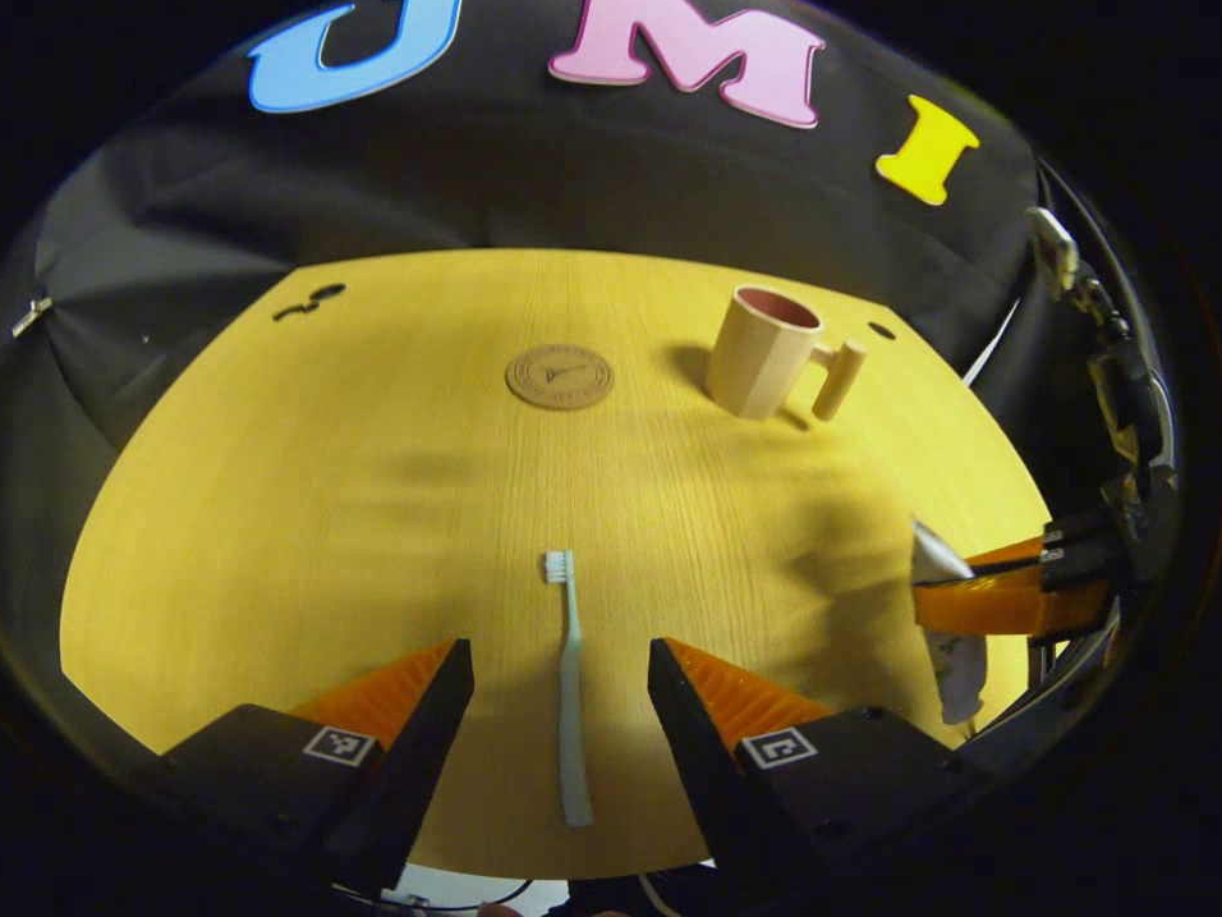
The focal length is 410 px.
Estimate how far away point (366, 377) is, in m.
0.334
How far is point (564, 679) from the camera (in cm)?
17.8
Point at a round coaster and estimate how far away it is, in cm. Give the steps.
Position in the image: (560, 376)
Edges: (505, 377), (612, 377)
Span in the image = 612 - 505 = 107 px
Physical span ≈ 9.3 cm
Distance from the camera = focal length · physical span / span in the image = 410 · 9.3 / 107 = 35.6 cm
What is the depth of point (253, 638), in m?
0.170
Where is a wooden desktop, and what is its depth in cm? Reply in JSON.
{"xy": [322, 508], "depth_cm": 23.9}
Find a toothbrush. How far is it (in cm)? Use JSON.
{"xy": [569, 687], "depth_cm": 17.5}
